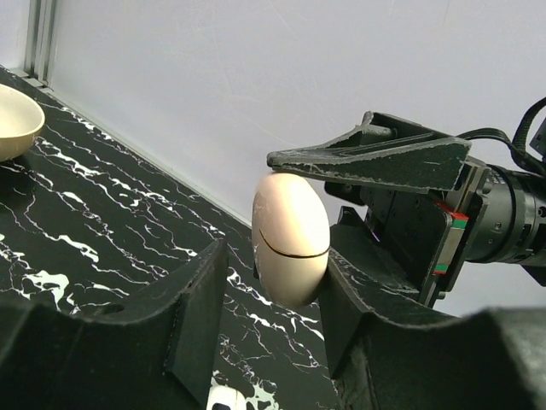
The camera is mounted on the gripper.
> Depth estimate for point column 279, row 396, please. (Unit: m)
0.375m
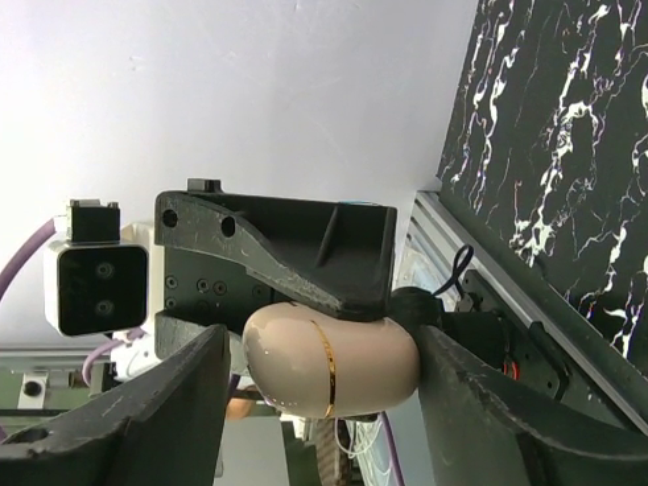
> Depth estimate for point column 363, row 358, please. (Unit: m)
0.125m
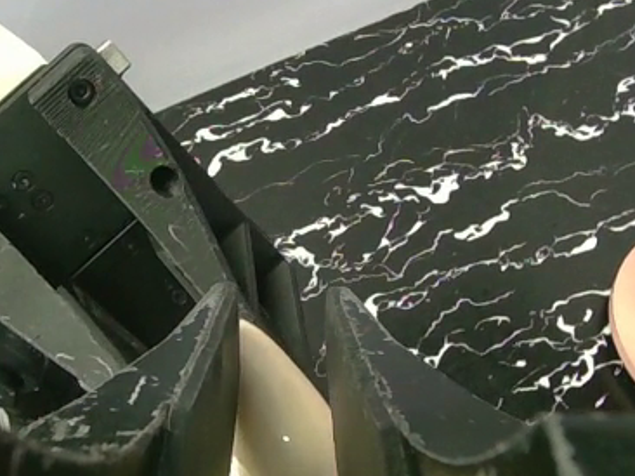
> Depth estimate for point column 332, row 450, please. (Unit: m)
0.151m
